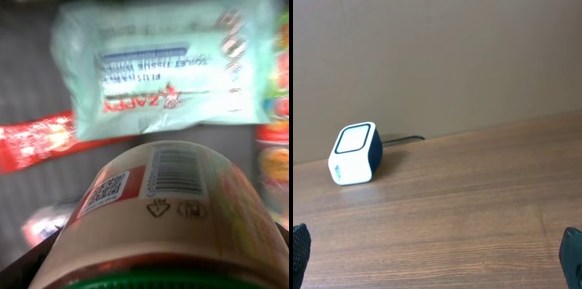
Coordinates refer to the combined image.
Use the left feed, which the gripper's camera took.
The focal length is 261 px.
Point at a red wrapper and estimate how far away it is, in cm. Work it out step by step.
Location: (27, 140)
Edge pixels: (49, 117), (59, 155)
Size in pixels = √((59 - 49)² + (155 - 117)²) = 39 px
Real size ≈ 2.8 cm
Distance from the camera = focal length · real size / size in pixels = 261 · 2.8 / 39 = 18.7 cm
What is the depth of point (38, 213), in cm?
20.0
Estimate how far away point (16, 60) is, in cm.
17.2
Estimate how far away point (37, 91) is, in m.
0.18
